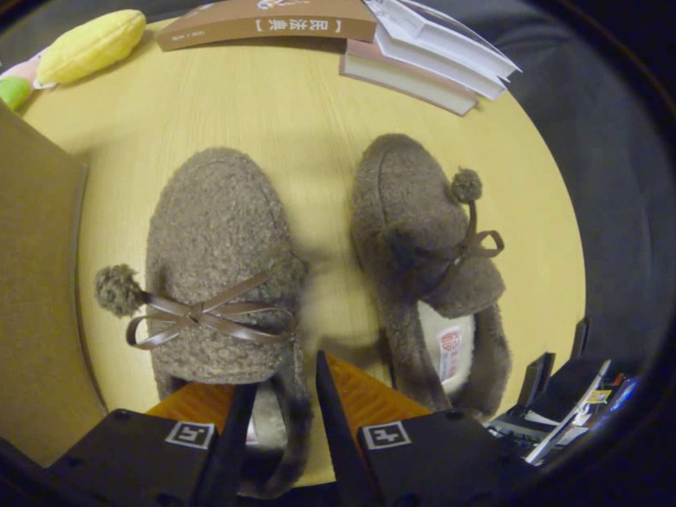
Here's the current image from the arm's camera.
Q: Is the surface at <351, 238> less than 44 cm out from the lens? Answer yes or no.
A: Yes.
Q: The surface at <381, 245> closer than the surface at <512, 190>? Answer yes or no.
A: Yes.
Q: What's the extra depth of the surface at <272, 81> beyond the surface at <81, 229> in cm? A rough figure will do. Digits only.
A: 8
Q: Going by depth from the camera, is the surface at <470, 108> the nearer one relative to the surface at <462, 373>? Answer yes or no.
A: No.
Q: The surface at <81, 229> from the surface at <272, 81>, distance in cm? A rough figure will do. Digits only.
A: 24
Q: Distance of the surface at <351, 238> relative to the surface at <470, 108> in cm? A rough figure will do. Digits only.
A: 26
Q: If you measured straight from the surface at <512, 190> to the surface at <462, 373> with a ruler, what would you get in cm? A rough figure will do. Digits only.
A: 25
